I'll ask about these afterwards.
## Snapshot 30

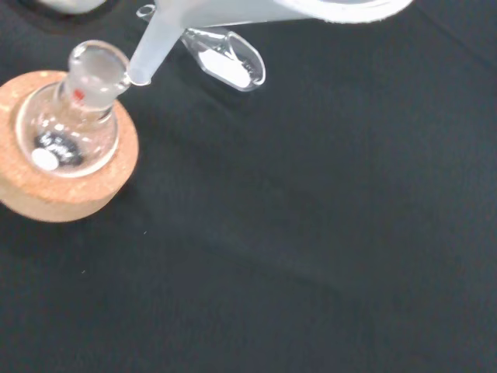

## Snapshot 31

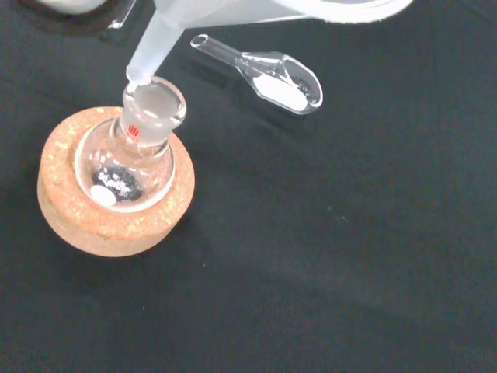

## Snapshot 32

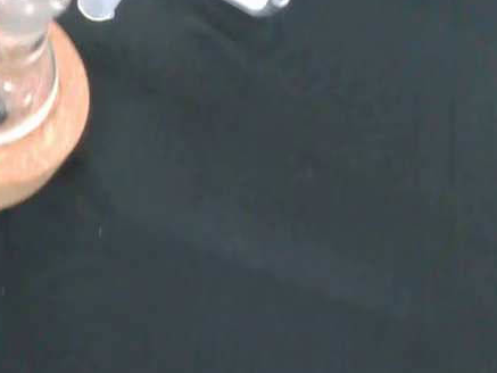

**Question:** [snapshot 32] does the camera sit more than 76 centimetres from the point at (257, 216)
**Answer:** no

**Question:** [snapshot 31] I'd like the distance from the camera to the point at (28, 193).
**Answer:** 25.2 centimetres

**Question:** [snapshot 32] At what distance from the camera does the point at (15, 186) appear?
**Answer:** 24.3 centimetres

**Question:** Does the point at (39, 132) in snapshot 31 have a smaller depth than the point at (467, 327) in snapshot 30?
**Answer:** yes

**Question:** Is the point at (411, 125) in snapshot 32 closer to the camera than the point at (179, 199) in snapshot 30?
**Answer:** no

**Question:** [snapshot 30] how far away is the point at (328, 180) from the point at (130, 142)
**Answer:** 18.6 centimetres

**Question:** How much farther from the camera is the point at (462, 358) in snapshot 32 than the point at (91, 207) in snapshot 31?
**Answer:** 13.0 centimetres

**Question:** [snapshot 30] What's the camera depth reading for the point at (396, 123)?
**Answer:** 49.2 centimetres

